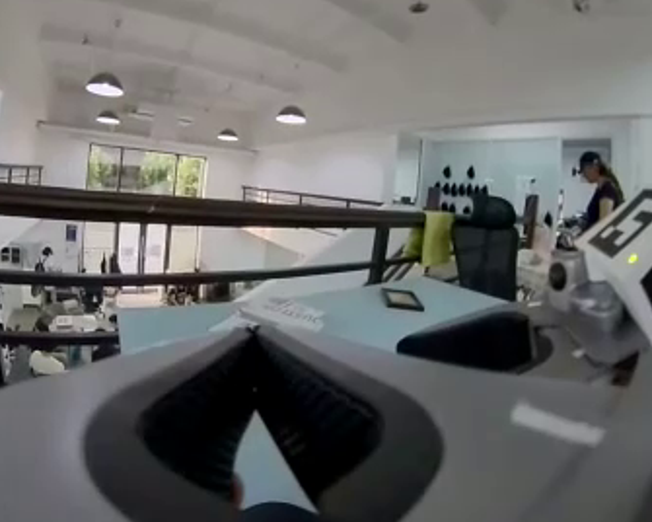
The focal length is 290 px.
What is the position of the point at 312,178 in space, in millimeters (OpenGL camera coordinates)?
(-233, 1647, -5795)

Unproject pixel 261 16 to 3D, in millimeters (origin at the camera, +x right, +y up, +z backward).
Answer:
(-734, 3485, -3220)

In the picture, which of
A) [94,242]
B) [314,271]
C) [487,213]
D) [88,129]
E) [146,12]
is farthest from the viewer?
[94,242]

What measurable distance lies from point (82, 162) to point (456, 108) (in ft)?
22.202

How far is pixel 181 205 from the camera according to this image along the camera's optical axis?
69.1cm

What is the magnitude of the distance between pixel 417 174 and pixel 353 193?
5.177 ft

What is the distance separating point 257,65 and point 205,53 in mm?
1019

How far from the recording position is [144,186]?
530.9 centimetres

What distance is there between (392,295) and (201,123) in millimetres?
6296

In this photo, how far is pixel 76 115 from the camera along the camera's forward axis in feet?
12.769

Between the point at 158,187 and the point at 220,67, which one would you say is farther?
the point at 158,187

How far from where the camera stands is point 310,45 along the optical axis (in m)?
4.122

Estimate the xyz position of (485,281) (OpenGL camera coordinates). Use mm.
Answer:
(849, -132, -1593)

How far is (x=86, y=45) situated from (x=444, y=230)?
18.744ft

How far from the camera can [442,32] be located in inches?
141.96

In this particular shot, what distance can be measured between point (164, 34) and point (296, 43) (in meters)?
2.224

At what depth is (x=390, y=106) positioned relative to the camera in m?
4.451

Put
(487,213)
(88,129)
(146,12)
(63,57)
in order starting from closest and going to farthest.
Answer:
(487,213)
(146,12)
(63,57)
(88,129)

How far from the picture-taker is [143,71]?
397.4cm

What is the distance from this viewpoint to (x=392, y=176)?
5.058 metres

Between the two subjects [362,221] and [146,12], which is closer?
[362,221]

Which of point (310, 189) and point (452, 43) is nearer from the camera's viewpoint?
point (452, 43)

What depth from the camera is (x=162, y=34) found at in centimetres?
314.9
